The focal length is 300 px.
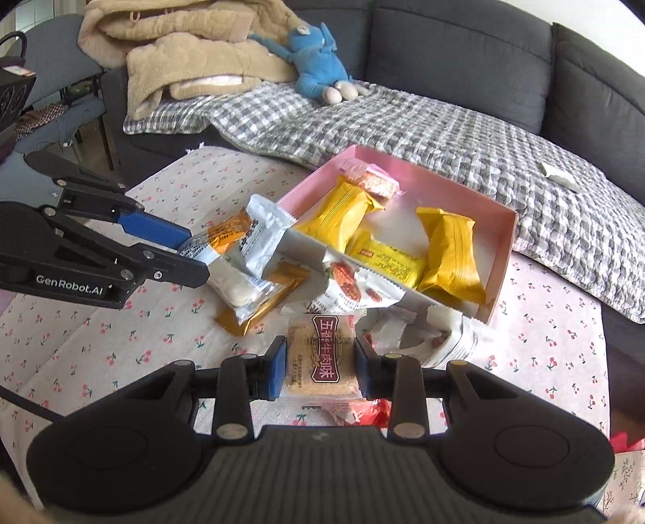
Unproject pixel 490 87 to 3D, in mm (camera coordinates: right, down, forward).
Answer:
(465, -509, 602)

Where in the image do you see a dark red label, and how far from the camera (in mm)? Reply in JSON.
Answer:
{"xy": [323, 355], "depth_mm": 131}

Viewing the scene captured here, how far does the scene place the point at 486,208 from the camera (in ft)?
1.11

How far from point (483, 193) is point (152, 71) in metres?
0.79

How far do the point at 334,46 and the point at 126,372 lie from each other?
88.3 cm

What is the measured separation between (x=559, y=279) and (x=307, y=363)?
0.40 meters

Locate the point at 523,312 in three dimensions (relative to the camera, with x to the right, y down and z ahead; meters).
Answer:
(0.236, 0.044, 0.289)

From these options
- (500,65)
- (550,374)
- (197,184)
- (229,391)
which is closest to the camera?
(229,391)

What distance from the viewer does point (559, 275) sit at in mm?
332

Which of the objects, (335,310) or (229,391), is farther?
(335,310)

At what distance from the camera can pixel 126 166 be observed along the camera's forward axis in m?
0.85

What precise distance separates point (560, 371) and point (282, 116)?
0.66 meters

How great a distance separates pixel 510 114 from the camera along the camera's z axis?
0.61 metres

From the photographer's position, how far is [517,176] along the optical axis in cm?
36.7

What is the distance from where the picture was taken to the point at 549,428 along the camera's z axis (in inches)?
1.81

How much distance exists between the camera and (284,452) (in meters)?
0.05

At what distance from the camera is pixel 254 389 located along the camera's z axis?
0.314 ft
